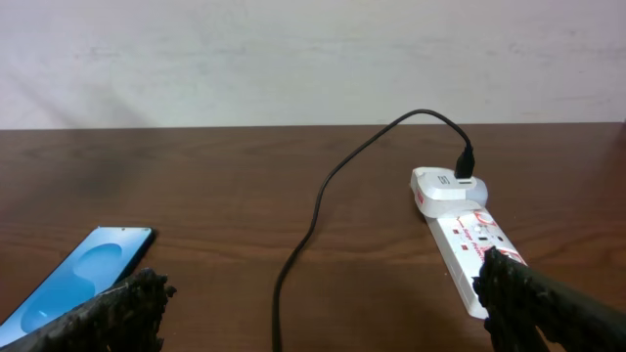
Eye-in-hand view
1. Along the approach vector, what's the offset from the TCP to the strip at (469, 240)?
[a] 180 millimeters
[b] 85 millimeters
[c] 813 millimeters
[d] 383 millimeters
a
2. For alignment with the strip at (469, 240), is a rightward move of the end effector required?
[a] Yes
[b] No
a
3. Estimate how far the white adapter at (440, 186) sits to the left or right of the gripper tips.
[a] right: 133 millimeters
[b] left: 133 millimeters
a
4. how much further does the gripper need to advance to be level with the white adapter at (440, 186)
[a] 462 millimeters
[b] 320 millimeters
[c] 222 millimeters
[d] 154 millimeters
c
